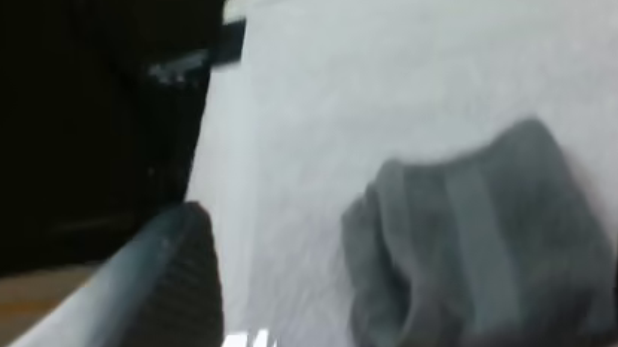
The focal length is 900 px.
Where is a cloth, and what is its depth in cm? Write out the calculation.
Location: (481, 259)
Endpoints: (351, 279), (599, 226)
Size in the image = sqrt((599 - 351)^2 + (279 - 226)^2) = 254 px
Physical size ≈ 13.7 cm
Depth = focal length * physical size / size in the image = 900 * 13.7 / 254 = 48.5 cm
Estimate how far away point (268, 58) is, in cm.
74.0
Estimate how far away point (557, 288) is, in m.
0.459
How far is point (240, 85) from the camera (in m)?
0.720
